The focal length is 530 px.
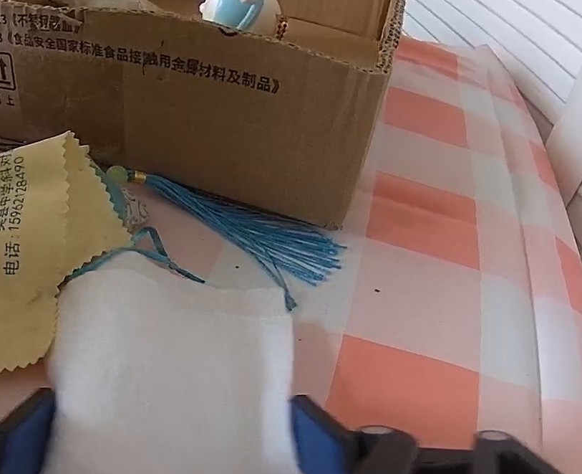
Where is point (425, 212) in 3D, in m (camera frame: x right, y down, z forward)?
(0.067, -0.013, 0.259)

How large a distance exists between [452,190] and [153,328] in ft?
0.638

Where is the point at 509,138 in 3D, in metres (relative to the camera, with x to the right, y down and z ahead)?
(0.156, -0.070, 0.351)

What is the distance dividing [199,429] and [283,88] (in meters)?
0.121

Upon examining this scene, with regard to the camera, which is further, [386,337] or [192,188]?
[192,188]

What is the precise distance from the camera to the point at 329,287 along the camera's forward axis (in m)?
0.211

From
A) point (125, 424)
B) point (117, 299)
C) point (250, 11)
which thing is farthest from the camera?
point (250, 11)

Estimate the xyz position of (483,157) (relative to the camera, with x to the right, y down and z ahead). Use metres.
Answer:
(0.122, -0.050, 0.318)

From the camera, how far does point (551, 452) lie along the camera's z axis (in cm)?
17.0

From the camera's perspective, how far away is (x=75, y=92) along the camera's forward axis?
20.7 cm

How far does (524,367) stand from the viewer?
19.9 cm

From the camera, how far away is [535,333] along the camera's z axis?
214mm

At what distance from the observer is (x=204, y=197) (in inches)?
9.04

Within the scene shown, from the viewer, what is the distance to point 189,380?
13.1 centimetres

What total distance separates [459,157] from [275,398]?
22.2 cm

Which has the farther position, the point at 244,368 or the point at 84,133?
the point at 84,133

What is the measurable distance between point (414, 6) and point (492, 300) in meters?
0.551

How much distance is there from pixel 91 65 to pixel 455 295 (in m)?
0.177

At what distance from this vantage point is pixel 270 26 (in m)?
0.313

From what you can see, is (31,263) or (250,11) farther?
(250,11)

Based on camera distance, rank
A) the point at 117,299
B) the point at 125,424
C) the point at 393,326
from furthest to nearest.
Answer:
1. the point at 393,326
2. the point at 117,299
3. the point at 125,424

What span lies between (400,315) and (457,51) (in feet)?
1.140

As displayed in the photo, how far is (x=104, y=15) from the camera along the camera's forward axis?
181 millimetres
